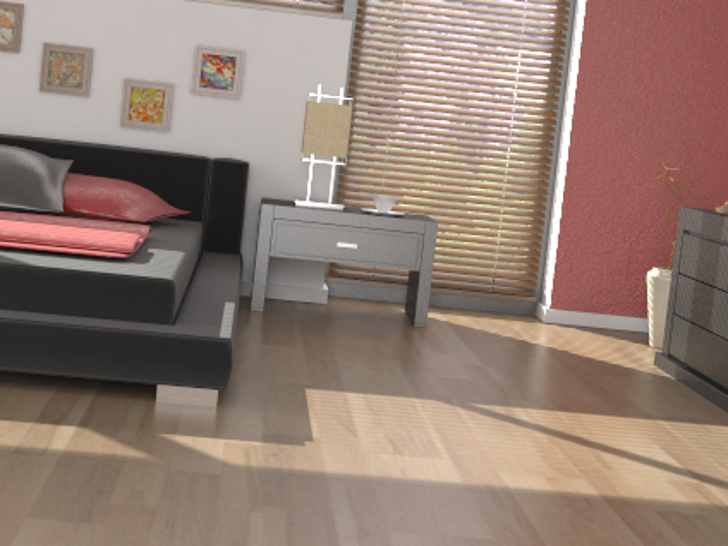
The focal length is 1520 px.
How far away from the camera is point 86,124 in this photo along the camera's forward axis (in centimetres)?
634

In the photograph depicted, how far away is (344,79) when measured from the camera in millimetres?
6393

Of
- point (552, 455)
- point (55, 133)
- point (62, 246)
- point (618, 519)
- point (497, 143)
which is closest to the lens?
point (618, 519)

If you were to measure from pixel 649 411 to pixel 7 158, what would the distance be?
2.53m

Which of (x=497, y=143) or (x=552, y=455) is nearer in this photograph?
(x=552, y=455)

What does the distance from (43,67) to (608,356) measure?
2.58m

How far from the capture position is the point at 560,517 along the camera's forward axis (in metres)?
3.25

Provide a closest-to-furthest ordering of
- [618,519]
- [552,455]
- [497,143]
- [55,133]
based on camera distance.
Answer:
[618,519], [552,455], [55,133], [497,143]

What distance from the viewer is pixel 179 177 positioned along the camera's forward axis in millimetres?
6205

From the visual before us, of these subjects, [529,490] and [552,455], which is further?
[552,455]

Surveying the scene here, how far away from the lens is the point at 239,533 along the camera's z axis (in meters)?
2.89

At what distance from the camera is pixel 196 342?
13.1ft

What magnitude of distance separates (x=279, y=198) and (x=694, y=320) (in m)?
1.95

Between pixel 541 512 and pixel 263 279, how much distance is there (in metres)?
2.88

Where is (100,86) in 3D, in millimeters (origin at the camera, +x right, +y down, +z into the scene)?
(-1085, -770, 6327)

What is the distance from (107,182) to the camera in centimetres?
578

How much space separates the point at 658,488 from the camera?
3626mm

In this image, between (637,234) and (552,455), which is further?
(637,234)

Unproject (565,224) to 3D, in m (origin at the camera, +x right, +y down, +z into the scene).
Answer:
(0.88, -0.21, 6.63)

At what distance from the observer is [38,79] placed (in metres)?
6.31

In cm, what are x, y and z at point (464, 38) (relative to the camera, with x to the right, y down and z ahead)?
(44, -104, 669)

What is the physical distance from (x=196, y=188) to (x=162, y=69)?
0.54m

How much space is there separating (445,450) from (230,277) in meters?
1.81
